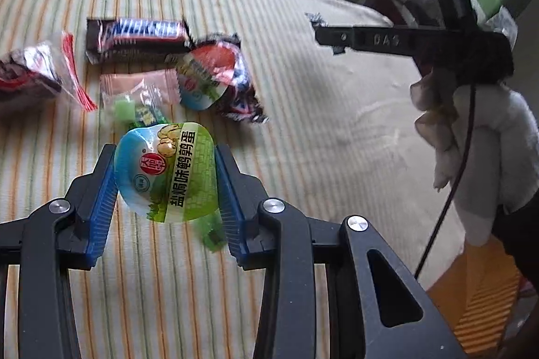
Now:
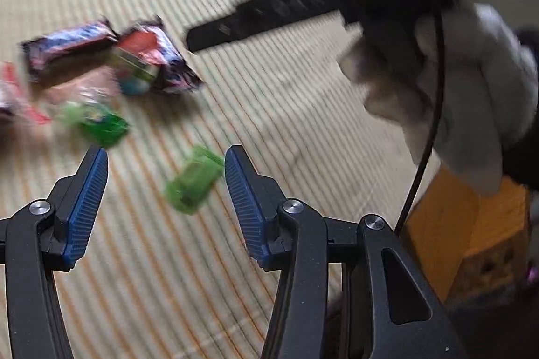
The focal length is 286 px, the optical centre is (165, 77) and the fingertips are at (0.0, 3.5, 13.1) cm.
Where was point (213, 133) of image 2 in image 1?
[261, 172]
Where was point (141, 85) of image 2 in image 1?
[203, 101]
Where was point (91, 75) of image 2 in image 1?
[154, 74]
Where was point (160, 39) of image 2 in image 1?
[235, 60]
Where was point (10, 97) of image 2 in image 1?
[62, 70]
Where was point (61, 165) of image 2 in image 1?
[93, 159]
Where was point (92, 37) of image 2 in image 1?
[166, 35]
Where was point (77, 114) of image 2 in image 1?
[127, 111]
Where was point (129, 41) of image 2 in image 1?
[204, 52]
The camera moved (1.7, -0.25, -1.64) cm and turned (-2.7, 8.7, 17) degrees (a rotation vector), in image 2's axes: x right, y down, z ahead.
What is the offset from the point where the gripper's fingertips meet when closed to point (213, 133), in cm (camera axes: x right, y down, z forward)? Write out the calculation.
In image 1: (261, 172)
Lens distortion: too large to triangulate
Estimated depth ~ 21.0 cm
Right of the camera = (x - centre x) * depth / focal length = (213 - 165) * 21.0 / 286 = 3.5 cm
Down from the camera = (y - centre y) * depth / focal length = (133 - 77) * 21.0 / 286 = 4.1 cm
From the fingertips = (right, down, depth) - fingertips = (3.5, 4.1, 21.0) - (0.0, 3.5, 13.1) = (3.5, 0.6, 7.9) cm
Would the fingertips close on that exact spot? no
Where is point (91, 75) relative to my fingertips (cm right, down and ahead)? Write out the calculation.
In image 1: (154, 74)
Lens distortion: too large to triangulate
Estimated depth ~ 19.8 cm
Right of the camera ~ -5.3 cm
Down from the camera ~ -0.2 cm
From the fingertips = (right, down, depth) - fingertips = (-5.3, -0.2, 19.8) - (0.0, 3.5, 13.1) = (-5.3, -3.7, 6.7) cm
Would the fingertips close on that exact spot? no
